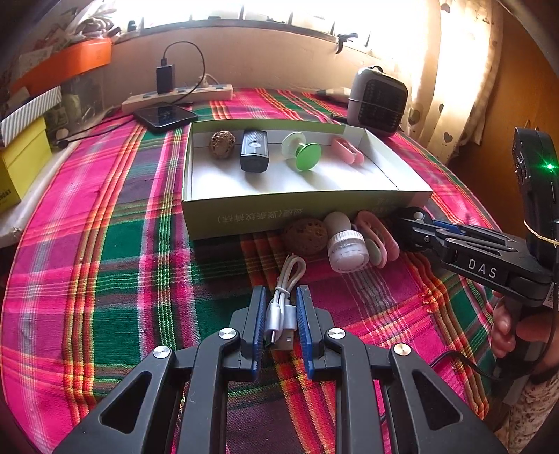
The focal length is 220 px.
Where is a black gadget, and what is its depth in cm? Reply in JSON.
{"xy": [254, 150], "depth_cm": 19.4}
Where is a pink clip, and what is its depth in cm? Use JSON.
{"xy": [348, 150], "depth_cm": 24.3}
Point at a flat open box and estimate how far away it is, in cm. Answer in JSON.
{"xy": [295, 213], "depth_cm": 15.1}
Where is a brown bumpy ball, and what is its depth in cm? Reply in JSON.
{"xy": [222, 144], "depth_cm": 20.0}
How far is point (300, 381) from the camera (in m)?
0.098
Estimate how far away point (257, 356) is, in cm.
7.1
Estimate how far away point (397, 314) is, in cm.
13.1
